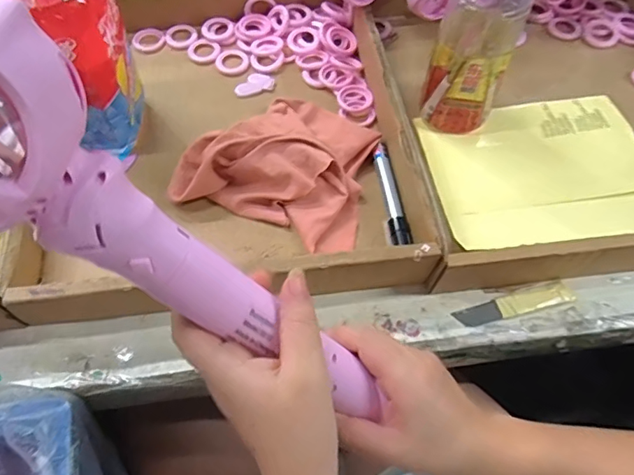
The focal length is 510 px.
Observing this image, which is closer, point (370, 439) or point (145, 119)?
point (370, 439)

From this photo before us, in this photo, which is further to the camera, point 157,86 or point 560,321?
point 157,86

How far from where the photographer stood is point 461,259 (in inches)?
16.08

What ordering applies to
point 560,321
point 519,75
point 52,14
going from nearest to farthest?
point 52,14 < point 560,321 < point 519,75

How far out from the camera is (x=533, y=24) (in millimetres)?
639

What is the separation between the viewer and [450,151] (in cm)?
52.7

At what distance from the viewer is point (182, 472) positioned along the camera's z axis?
0.499 metres

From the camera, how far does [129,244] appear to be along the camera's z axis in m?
0.232

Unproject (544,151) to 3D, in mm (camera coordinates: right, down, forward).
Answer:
(226, -86, 534)

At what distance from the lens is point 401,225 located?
0.462m

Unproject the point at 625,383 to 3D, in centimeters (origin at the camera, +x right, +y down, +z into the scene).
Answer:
(51.7, 24.6, 91.0)

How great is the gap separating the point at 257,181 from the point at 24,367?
0.251 m

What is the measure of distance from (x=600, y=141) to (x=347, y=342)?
0.371 metres

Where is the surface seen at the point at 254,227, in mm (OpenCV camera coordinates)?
(-58, -9, 470)

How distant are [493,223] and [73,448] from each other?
0.397 metres

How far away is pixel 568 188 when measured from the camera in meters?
0.513

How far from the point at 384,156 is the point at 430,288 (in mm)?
135

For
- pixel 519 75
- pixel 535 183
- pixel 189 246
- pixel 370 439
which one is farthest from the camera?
pixel 519 75

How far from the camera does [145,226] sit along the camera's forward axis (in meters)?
0.238

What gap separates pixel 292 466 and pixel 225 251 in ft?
0.740

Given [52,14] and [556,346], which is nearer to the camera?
[52,14]

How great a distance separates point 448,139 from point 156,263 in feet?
1.237

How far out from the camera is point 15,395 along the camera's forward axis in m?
0.358
